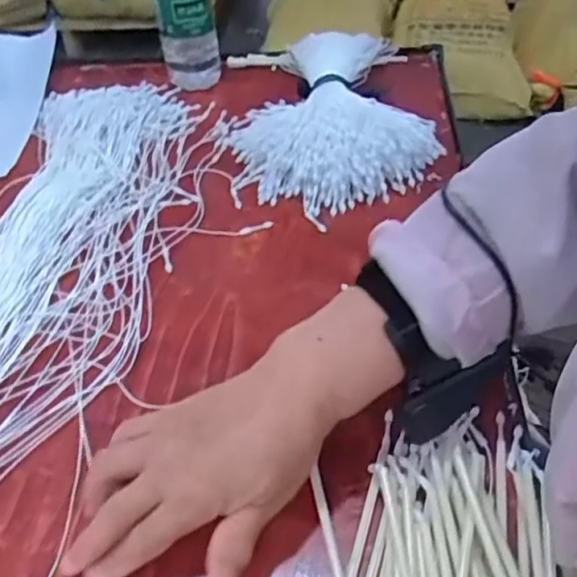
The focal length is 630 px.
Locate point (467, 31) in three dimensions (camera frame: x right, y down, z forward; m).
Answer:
(0.531, -0.760, 1.895)

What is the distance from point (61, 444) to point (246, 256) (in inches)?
8.49

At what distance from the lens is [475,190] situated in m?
0.350

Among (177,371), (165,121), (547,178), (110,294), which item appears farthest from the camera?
(165,121)

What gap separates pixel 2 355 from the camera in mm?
480

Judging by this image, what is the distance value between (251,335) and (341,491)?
14.2 centimetres

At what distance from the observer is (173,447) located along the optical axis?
348 millimetres

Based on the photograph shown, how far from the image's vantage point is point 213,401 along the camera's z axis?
360 mm

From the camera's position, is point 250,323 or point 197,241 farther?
point 197,241

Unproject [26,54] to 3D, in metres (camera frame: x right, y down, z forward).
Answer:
(-0.336, -0.300, 0.828)

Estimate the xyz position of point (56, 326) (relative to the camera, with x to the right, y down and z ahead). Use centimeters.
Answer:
(-18.3, 3.0, 50.1)

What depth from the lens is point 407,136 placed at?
1.976 ft

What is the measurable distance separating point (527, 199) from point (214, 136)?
424mm

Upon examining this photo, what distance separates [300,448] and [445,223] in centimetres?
14.8

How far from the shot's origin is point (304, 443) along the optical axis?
0.346 m

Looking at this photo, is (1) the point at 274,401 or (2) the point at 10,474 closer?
(1) the point at 274,401

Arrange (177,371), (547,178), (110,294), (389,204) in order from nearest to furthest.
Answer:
(547,178) < (177,371) < (110,294) < (389,204)

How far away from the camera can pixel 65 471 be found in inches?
16.22

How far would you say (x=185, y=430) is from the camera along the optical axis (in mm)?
354

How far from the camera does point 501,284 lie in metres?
0.345

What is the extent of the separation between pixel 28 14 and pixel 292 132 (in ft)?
7.106

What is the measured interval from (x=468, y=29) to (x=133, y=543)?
75.36 inches

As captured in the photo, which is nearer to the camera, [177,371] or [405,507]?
[405,507]
